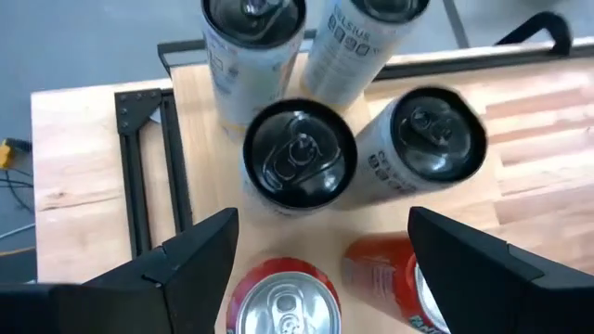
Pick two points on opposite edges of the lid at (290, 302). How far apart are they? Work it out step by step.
Physical size ≈ 4.9 cm
Edges: (242, 302), (336, 302)
Apparent size = 336 − 242 = 94 px
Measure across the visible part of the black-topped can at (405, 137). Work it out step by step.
Physical size ≈ 5.0 cm
Edges: (397, 100), (418, 193)
Apparent size = √((418 − 397)² + (193 − 100)²) = 95 px
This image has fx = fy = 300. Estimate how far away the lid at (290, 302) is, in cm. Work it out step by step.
Depth = focal length × physical size / apparent size = 300 × 4.9 / 94 = 15.6 cm
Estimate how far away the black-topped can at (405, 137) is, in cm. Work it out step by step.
Depth = focal length × physical size / apparent size = 300 × 5.0 / 95 = 15.8 cm
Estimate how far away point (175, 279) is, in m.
0.06
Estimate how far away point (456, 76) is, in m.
0.54
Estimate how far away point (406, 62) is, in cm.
51.4
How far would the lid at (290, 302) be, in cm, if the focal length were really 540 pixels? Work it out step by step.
Depth = focal length × physical size / apparent size = 540 × 4.9 / 94 = 28.1 cm
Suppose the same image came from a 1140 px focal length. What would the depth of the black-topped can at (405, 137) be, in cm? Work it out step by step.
Depth = focal length × physical size / apparent size = 1140 × 5.0 / 95 = 60.0 cm
